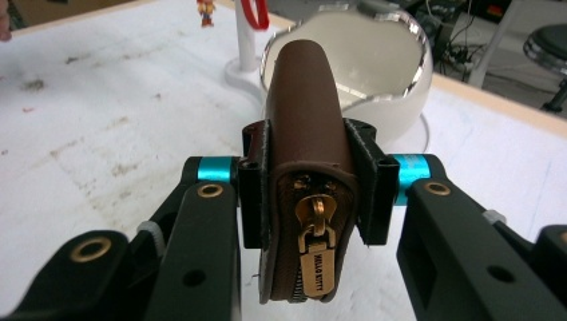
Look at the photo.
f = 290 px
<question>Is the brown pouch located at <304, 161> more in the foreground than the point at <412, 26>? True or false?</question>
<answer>True</answer>
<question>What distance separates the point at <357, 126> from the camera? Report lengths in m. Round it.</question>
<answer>Around 0.11m</answer>
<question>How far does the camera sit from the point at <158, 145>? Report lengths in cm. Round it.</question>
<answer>Around 28cm</answer>
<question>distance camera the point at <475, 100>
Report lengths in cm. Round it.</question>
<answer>Around 37cm</answer>
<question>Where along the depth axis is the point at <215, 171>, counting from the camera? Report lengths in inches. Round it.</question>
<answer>Around 3in</answer>
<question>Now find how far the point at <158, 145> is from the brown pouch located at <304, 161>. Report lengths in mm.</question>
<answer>Around 235mm</answer>
